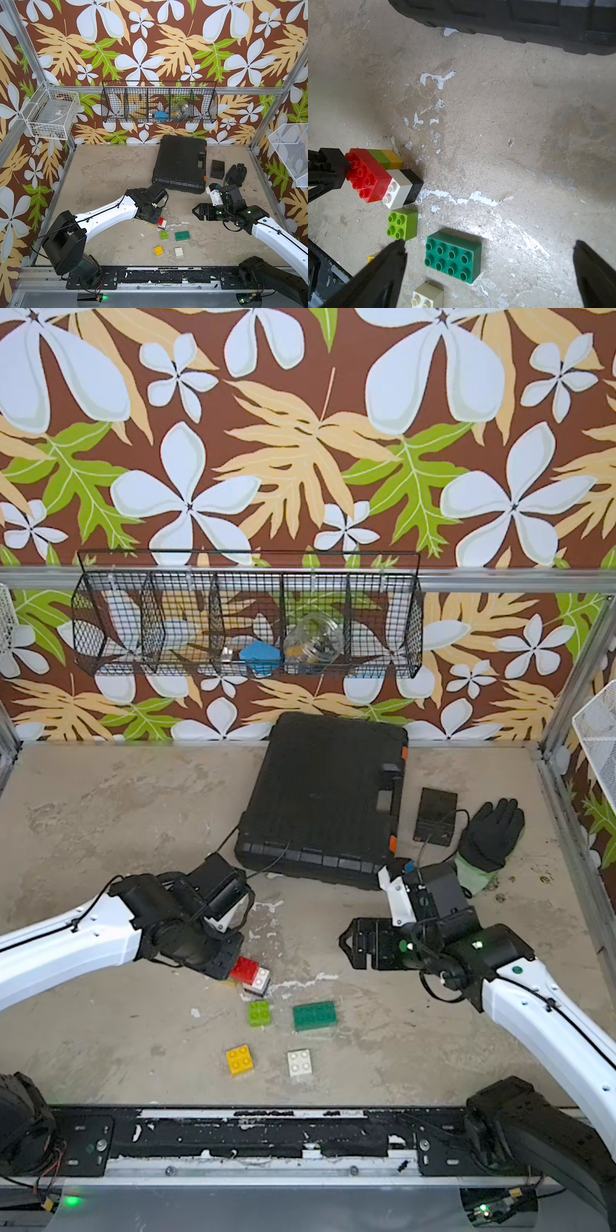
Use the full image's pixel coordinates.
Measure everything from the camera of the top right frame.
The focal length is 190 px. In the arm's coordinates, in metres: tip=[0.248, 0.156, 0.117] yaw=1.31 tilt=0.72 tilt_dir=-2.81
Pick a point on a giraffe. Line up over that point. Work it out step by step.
Giraffe: pixel (381, 175)
Where the gripper would land: (532, 210)
Error right in the image ≈ -0.163 m
Error up in the image ≈ 0.030 m
Image right, in the arm's axes = (cos(yaw), sin(yaw)) = (cos(1.31), sin(1.31)) = (0.258, 0.966)
Image up, in the arm's axes = (-sin(yaw), cos(yaw)) = (-0.966, 0.258)
Move = error right × image right + error up × image up = -0.163 × (0.258, 0.966) + 0.030 × (-0.966, 0.258) = (-0.071, -0.150) m
New position = tip + move = (0.248, 0.156) + (-0.071, -0.150) = (0.177, 0.006) m
Length of the move = √((-0.071)² + (-0.150)²) = 0.166 m
Lined up already (within 0.02 m)? 0.166 ≥ 0.02, so no
